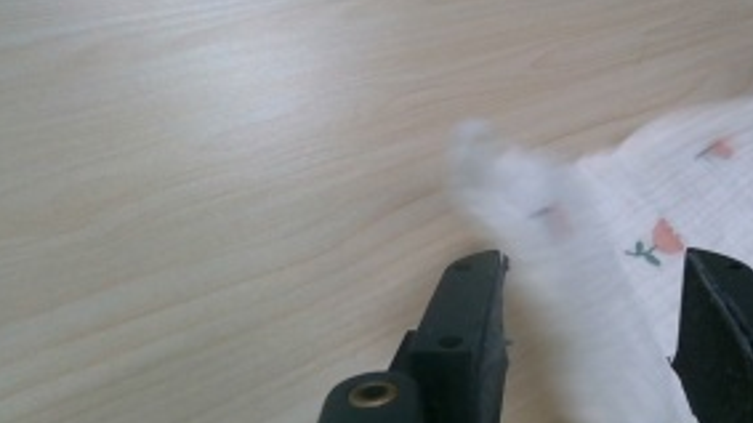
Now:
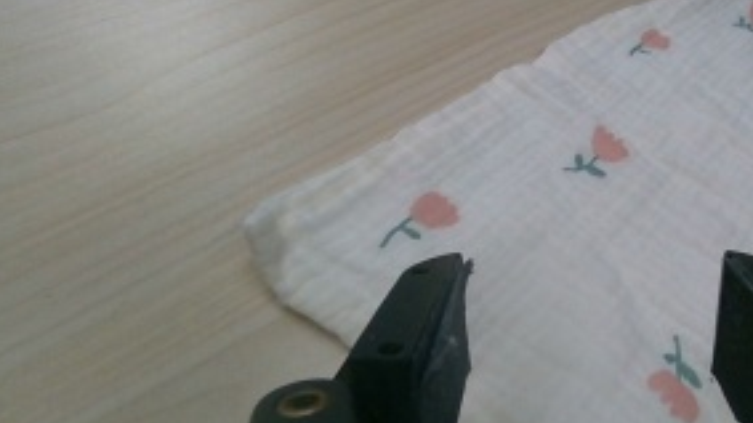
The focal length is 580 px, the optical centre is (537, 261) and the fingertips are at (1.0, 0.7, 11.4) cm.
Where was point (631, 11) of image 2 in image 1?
[706, 117]
